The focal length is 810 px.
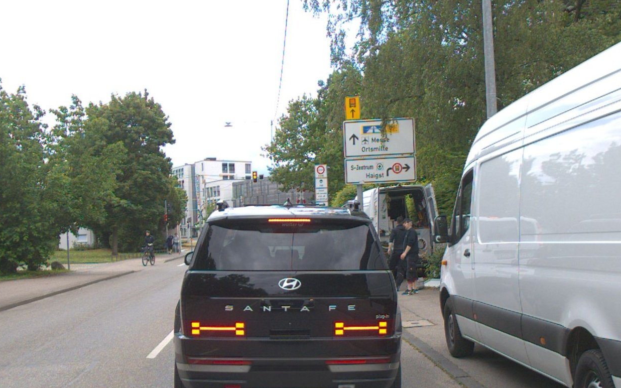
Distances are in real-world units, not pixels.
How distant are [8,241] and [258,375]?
28.3 m

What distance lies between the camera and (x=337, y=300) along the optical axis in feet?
19.6

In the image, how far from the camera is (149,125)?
59127 mm

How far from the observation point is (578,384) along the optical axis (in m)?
5.81

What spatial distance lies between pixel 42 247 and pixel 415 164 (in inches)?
671

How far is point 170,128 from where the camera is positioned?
60.1 meters

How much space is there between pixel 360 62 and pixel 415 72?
478cm

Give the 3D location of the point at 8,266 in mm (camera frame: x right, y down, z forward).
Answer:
(-12179, 2787, 32283)

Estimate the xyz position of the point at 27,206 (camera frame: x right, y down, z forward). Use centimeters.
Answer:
(-1114, 47, 3168)

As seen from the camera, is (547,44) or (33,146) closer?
(547,44)

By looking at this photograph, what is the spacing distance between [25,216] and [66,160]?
497 cm

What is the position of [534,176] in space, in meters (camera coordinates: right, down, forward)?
(1.83, -0.13, 6.65)

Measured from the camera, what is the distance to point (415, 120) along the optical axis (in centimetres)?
2300

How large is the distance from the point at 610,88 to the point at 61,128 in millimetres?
29441

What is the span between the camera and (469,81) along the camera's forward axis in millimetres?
19635

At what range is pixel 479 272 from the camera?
8.33 meters

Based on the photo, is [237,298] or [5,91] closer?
[237,298]

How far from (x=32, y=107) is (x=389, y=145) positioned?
1631 centimetres

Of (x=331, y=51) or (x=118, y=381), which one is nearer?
(x=118, y=381)

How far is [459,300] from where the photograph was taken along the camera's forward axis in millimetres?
9166

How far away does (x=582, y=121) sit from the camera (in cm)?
575

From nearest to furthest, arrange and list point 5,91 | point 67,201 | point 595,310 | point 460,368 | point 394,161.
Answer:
1. point 595,310
2. point 460,368
3. point 394,161
4. point 5,91
5. point 67,201

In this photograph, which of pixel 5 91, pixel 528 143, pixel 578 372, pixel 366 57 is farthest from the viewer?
pixel 5 91
